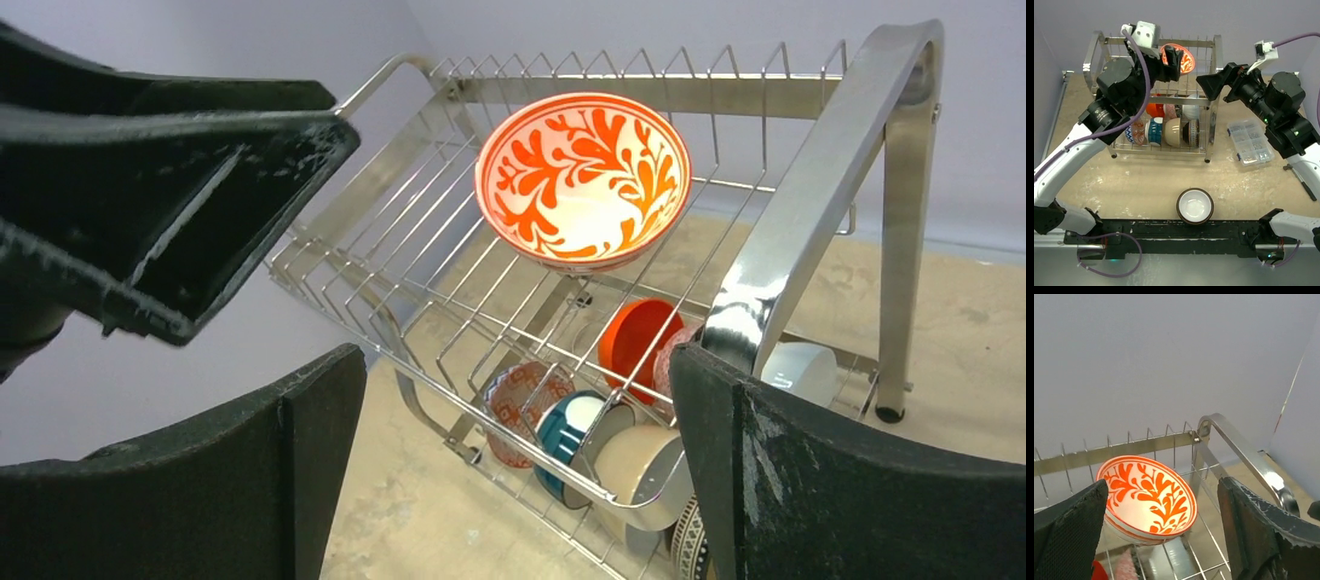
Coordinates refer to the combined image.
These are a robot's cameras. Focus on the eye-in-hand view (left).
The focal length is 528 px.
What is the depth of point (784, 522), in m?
0.09
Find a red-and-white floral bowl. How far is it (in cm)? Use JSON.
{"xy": [584, 175], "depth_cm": 31.2}
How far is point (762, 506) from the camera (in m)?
0.09
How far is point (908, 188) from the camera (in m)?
0.28
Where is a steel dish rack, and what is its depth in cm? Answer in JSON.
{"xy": [802, 223], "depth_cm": 17.2}
